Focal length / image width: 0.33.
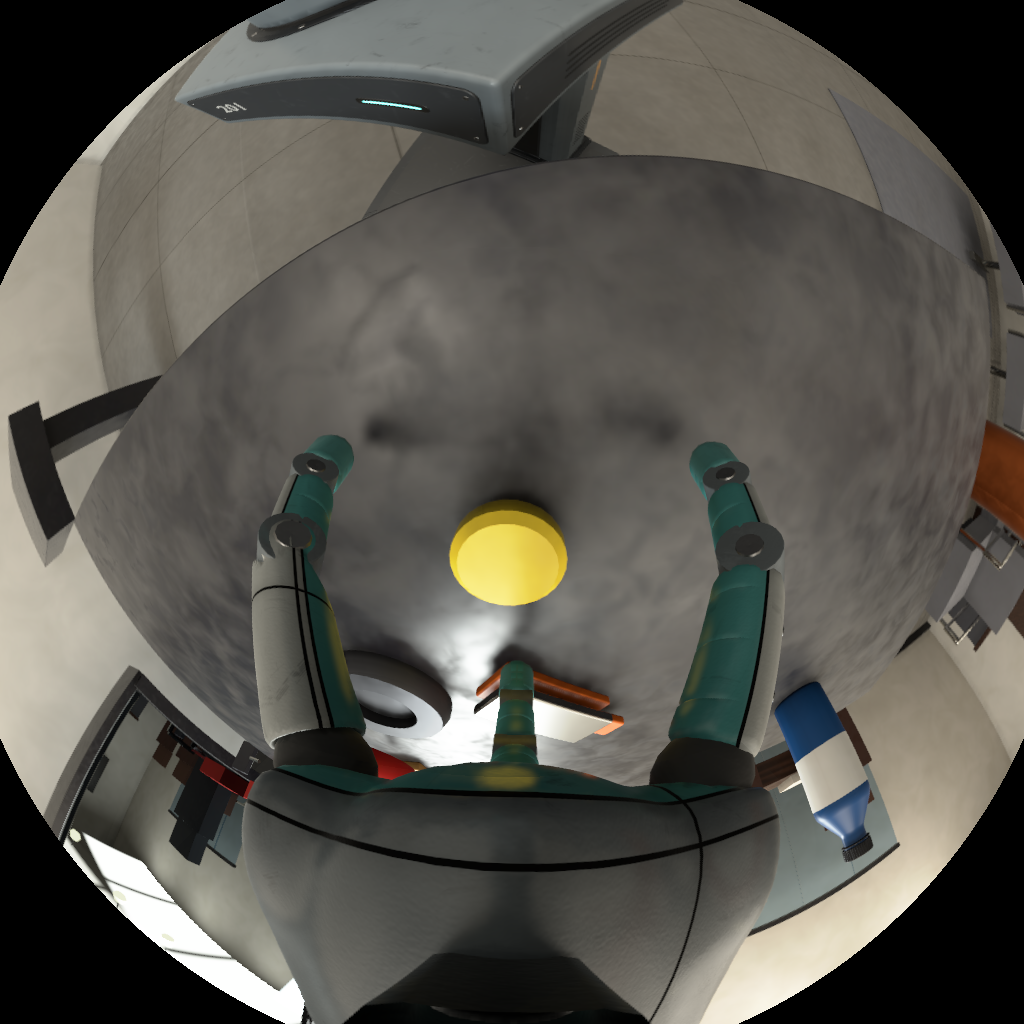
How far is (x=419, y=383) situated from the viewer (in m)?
0.125

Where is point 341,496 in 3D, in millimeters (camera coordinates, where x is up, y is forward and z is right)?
(8, 150, -83)

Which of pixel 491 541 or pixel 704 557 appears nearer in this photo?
pixel 491 541

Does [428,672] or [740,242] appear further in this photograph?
[428,672]

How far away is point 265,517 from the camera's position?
6.24 inches

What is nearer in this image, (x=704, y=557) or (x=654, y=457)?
(x=654, y=457)

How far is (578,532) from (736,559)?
93mm

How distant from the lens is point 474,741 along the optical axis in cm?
26.7

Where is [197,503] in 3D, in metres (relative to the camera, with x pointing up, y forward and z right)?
(0.006, 0.157, -0.211)

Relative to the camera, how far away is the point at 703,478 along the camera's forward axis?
0.095m

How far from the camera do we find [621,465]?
0.138m

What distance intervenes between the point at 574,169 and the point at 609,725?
0.330 meters

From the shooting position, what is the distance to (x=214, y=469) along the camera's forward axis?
14.5cm

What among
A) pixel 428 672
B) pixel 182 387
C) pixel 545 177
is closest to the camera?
pixel 545 177

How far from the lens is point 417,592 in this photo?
0.176 meters

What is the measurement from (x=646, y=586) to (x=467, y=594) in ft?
0.316

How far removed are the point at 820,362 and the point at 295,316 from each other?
248 millimetres

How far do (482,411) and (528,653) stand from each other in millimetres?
146

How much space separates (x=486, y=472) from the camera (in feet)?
0.467

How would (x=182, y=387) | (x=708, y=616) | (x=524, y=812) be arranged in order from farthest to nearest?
1. (x=182, y=387)
2. (x=708, y=616)
3. (x=524, y=812)

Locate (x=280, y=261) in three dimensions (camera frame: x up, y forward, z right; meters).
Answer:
(0.828, 0.707, -0.766)

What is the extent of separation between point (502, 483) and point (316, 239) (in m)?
1.174

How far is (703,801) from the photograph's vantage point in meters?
0.027
